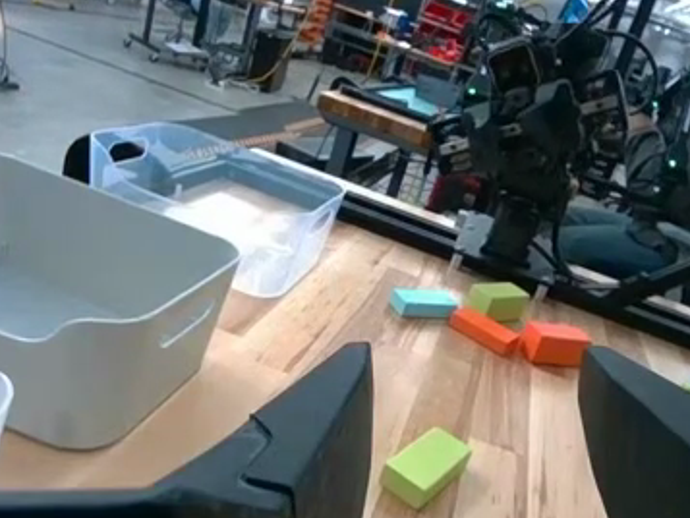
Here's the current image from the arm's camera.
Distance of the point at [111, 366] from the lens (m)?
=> 0.301 metres.
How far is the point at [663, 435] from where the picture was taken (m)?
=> 0.071 metres.
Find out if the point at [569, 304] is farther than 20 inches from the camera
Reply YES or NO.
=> YES.
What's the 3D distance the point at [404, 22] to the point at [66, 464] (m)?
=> 4.110 metres.
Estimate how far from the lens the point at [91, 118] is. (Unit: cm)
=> 391.4 centimetres.
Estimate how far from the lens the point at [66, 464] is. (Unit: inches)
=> 12.4 inches.
